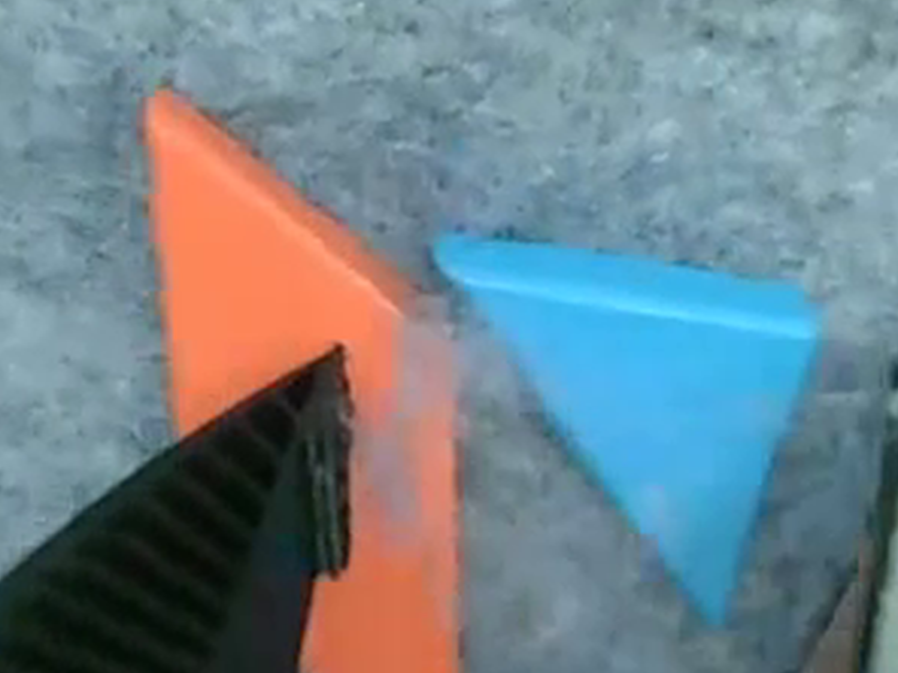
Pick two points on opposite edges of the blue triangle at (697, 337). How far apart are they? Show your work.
Actual size ≈ 2.3 cm
Edges: (568, 441), (772, 279)
Size in the image = √((772 − 568)² + (441 − 279)²) = 260 px
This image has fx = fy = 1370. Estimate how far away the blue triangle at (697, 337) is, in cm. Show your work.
Depth = focal length × actual size / size in the image = 1370 × 2.3 / 260 = 12.1 cm
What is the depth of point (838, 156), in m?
0.121
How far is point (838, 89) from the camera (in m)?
0.119
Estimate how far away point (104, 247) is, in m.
0.126
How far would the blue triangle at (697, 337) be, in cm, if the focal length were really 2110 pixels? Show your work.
Depth = focal length × actual size / size in the image = 2110 × 2.3 / 260 = 18.7 cm
